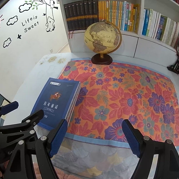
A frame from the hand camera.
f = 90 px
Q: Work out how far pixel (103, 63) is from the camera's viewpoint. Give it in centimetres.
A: About 51.6 cm
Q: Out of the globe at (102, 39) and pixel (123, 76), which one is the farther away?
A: Pixel (123, 76)
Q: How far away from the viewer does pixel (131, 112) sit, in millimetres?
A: About 319 mm
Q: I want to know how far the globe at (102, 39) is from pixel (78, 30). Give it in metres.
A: About 0.273 m
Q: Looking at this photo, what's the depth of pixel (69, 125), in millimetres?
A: About 317 mm
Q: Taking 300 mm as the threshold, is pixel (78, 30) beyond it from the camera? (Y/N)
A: Y
